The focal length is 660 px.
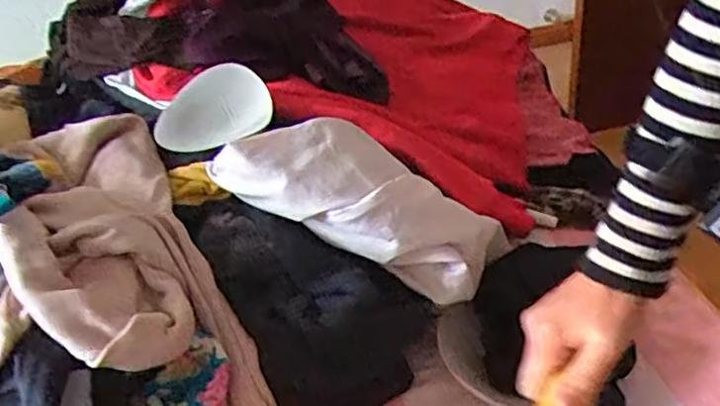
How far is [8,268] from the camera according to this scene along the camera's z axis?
51.2cm

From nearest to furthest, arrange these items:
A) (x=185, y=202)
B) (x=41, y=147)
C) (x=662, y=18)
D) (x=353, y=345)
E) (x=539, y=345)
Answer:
(x=539, y=345), (x=353, y=345), (x=185, y=202), (x=41, y=147), (x=662, y=18)

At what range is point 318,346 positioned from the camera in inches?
22.36

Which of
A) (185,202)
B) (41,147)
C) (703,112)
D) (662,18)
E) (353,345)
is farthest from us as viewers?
(662,18)

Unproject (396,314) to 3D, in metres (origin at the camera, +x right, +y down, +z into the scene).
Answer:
(0.033, 0.100, 0.591)

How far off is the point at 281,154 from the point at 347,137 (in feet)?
0.252

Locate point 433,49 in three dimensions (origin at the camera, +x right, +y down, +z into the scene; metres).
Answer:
(0.117, -0.245, 1.044)

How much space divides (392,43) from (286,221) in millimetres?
521

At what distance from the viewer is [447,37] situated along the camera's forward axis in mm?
1082

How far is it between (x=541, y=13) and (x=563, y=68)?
0.209 m

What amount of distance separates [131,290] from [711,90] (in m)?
0.458

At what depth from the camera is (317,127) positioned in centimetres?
65.1

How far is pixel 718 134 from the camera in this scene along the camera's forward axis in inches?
17.52

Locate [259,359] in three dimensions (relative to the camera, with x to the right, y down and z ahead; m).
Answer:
(-0.086, 0.134, 0.560)

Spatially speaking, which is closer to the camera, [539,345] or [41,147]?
[539,345]

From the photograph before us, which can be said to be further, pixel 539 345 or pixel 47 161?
pixel 47 161

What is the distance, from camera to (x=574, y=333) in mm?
470

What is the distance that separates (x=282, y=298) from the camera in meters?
0.588

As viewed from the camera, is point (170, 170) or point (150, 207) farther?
point (170, 170)

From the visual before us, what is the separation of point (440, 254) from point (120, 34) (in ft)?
1.938

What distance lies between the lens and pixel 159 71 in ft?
2.798

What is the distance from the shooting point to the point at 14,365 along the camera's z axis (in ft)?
1.674

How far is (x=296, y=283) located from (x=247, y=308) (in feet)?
0.158
